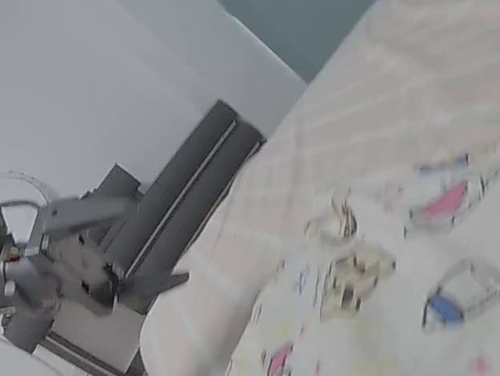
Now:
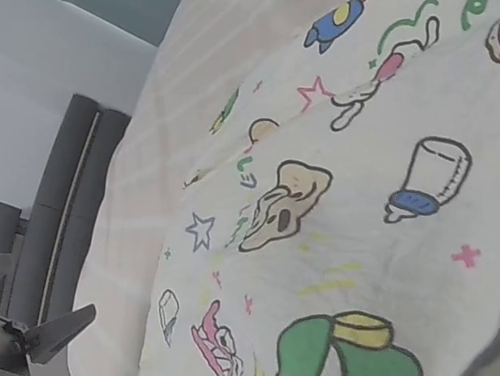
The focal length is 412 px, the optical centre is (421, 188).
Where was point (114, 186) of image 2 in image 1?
[237, 194]
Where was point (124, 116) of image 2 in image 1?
[259, 135]
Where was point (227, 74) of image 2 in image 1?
[369, 133]
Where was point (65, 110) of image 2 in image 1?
[206, 111]
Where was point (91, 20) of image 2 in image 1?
[252, 40]
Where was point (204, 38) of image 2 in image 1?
[354, 92]
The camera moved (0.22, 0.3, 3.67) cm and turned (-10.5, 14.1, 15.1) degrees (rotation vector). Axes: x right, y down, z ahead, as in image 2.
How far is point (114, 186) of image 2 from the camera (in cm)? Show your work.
Match in image 1: (237, 194)
Lens distortion: too large to triangulate
Depth ≈ 65.4 cm
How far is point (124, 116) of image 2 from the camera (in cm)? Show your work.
Match in image 1: (259, 135)
Lens distortion: too large to triangulate
Depth ≈ 185.1 cm
